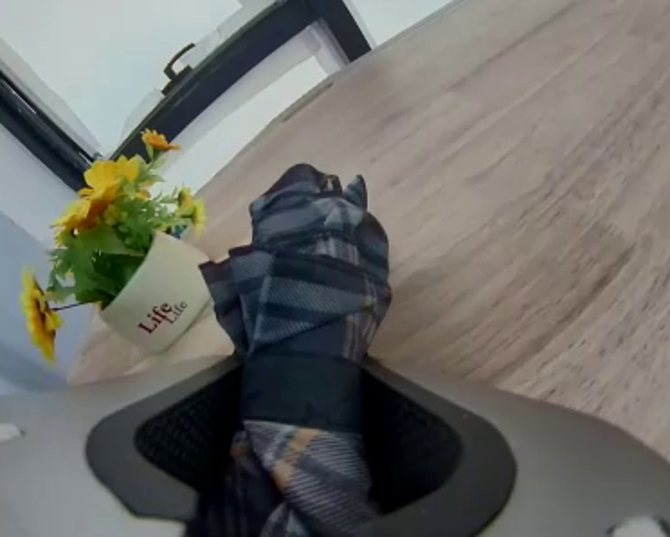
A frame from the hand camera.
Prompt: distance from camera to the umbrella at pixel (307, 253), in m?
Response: 0.098 m

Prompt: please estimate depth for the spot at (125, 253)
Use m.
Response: 0.197 m

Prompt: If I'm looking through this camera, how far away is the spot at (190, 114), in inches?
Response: 24.7 in

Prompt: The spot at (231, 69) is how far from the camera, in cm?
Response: 58.1 cm

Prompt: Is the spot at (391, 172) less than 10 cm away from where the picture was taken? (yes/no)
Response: no

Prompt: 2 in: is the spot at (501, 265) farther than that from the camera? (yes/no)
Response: yes

